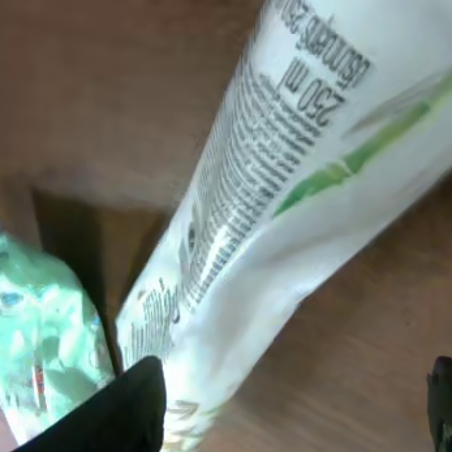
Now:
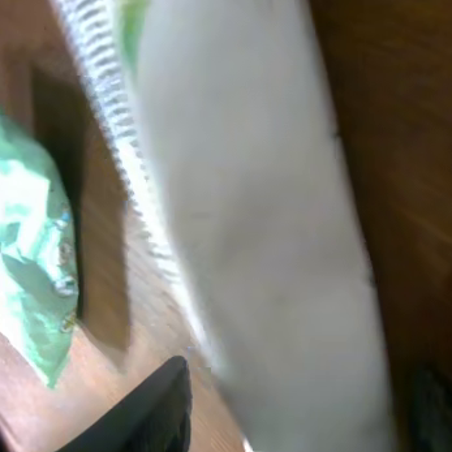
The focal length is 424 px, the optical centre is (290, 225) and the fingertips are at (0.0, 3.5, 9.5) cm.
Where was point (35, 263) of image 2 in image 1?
[78, 371]
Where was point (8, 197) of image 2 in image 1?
[43, 317]
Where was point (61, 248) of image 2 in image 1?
[97, 350]
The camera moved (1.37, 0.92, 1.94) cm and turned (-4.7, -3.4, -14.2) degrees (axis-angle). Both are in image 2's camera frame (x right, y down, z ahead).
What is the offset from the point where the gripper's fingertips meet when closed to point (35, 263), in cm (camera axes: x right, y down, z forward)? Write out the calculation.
Same point in image 1: (78, 371)
Lens distortion: small
Corrected for the turn = (78, 371) rotated by (4.7, 3.4, 14.2) degrees = (89, 280)
Disparity in x = 89 - 35 = 54 px
Pixels from centre = 89 - 290 = -201 px
Depth = (focal length · move right - pixels from centre · move ahead) / disparity = (424 · 1.37 - (-201) · 1.94) / 54 = (580.88 - (-389.94)) / 54 = 970.82 / 54 = 18.0 cm
Right of the camera = (x - centre x) · depth / focal length = (35 - 290) · 18.0 / 424 = -10.8 cm
Down from the camera = (y - centre y) · depth / focal length = (263 - 225) · 18.0 / 424 = 1.6 cm
Offset = (right, down, depth) - fingertips = (-10.8, 1.6, 18.0) - (0.0, 3.5, 9.5) = (-10.8, -1.9, 8.5) cm
Between the fingers? no
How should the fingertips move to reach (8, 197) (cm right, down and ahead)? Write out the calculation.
Same point in image 1: (43, 317)
Lens distortion: small
Corrected for the turn = (43, 317) rotated by (4.7, 3.4, 14.2) degrees = (67, 222)
Disparity in x = 67 - 8 = 59 px
Pixels from centre = 67 - 290 = -223 px
Depth = (focal length · move right - pixels from centre · move ahead) / disparity = (424 · 1.37 - (-223) · 1.94) / 59 = (580.88 - (-432.62)) / 59 = 1013.5 / 59 = 17.2 cm
Right of the camera = (x - centre x) · depth / focal length = (8 - 290) · 17.2 / 424 = -11.4 cm
Down from the camera = (y - centre y) · depth / focal length = (197 - 225) · 17.2 / 424 = -1.1 cm
Offset = (right, down, depth) - fingertips = (-11.4, -1.1, 17.2) - (0.0, 3.5, 9.5) = (-11.4, -4.6, 7.7) cm
Between the fingers? no
